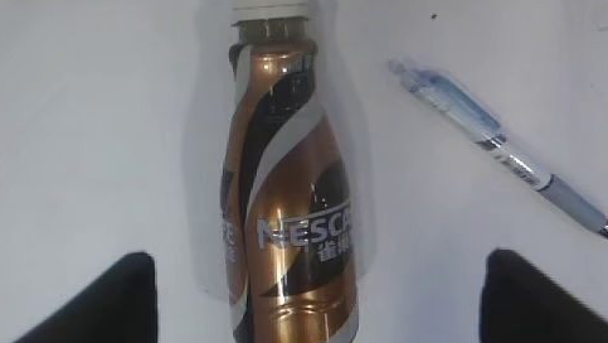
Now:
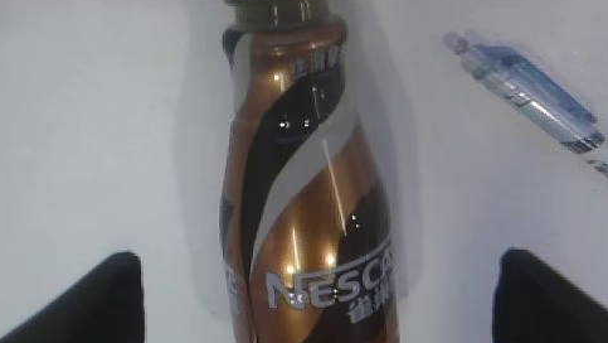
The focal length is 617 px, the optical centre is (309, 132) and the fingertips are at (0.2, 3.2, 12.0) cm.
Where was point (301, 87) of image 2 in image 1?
[285, 82]
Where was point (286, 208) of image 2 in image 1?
[273, 170]
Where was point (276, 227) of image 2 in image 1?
[265, 184]
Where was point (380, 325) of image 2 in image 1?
[341, 269]
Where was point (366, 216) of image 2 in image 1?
[332, 181]
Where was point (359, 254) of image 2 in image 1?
[326, 206]
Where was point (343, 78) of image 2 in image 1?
[314, 81]
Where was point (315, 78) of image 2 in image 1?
[295, 76]
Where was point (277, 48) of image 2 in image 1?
[269, 54]
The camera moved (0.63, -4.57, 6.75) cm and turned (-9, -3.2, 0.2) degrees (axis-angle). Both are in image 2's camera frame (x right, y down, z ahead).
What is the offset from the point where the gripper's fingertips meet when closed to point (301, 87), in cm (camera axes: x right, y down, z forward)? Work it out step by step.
Same point in image 1: (285, 82)
Lens distortion: small
With the camera's turn undone = (285, 82) rotated by (9, 3.2, -0.2) degrees = (319, -18)
Disparity in y = -18 − 87 = -105 px
Pixels from centre = -18 − 132 = -150 px
Depth = (focal length × move down − pixels from centre × move ahead) / disparity = (617 × (-4.57) − (-150) × 6.75) / (-105) = (-2819.69 − (-1012.5)) / (-105) = -1807.19 / (-105) = 17.2 cm
Right of the camera = (x − centre x) × depth / focal length = (301 − 309) × 17.2 / 617 = -0.2 cm
Down from the camera = (y − centre y) × depth / focal length = (87 − 132) × 17.2 / 617 = -1.3 cm
From the fingertips = (right, down, depth) − fingertips = (-0.2, -1.3, 17.2) − (0.2, 3.2, 12.0) = (-0.4, -4.5, 5.2) cm
Between the fingers? no
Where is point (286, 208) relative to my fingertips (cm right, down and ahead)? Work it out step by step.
Same point in image 1: (273, 170)
Lens distortion: small
With the camera's turn undone = (273, 170) rotated by (9, 3.2, -0.2) degrees = (307, 73)
Disparity in y = 73 − 208 = -135 px
Pixels from centre = 73 − 132 = -59 px
Depth = (focal length × move down − pixels from centre × move ahead) / disparity = (617 × (-4.57) − (-59) × 6.75) / (-135) = (-2819.69 − (-398.25)) / (-135) = -2421.44 / (-135) = 17.9 cm
Right of the camera = (x − centre x) × depth / focal length = (286 − 309) × 17.9 / 617 = -0.7 cm
Down from the camera = (y − centre y) × depth / focal length = (208 − 132) × 17.9 / 617 = 2.2 cm
From the fingertips = (right, down, depth) − fingertips = (-0.7, 2.2, 17.9) − (0.2, 3.2, 12.0) = (-0.9, -1.0, 5.9) cm
Between the fingers? no
